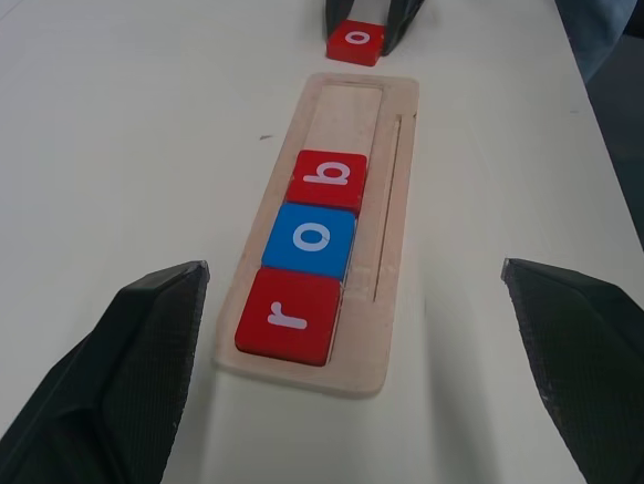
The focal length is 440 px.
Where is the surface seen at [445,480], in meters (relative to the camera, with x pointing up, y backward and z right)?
(-0.062, -0.113, 0.032)

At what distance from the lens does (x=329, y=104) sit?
0.667ft

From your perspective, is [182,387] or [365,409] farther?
[365,409]

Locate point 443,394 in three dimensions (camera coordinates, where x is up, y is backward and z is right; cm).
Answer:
(-4.4, -12.5, 3.5)

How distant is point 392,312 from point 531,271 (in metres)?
0.05

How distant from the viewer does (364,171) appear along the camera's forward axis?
0.17 metres

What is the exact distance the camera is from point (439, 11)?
263 mm

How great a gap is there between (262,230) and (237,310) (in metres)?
0.03

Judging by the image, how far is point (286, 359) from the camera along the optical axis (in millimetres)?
125

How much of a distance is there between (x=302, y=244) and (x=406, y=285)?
0.04 meters

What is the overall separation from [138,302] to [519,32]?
10.22 inches

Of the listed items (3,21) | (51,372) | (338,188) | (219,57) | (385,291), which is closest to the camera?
(51,372)

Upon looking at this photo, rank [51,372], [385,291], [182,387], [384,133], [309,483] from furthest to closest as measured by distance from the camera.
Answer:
[384,133] → [385,291] → [309,483] → [182,387] → [51,372]

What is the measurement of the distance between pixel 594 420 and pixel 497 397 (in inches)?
2.16

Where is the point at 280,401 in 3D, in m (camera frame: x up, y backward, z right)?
(-0.046, -0.125, -0.012)

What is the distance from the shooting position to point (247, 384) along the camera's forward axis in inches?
5.06

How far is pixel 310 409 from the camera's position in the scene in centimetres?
12.4

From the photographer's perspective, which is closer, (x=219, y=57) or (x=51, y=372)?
(x=51, y=372)

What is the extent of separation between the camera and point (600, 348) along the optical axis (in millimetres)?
70

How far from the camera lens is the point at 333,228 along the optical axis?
14.9cm

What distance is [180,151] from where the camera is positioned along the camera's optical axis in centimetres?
19.7

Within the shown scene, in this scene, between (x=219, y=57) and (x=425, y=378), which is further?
(x=219, y=57)

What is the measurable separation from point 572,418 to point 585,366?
0.037ft
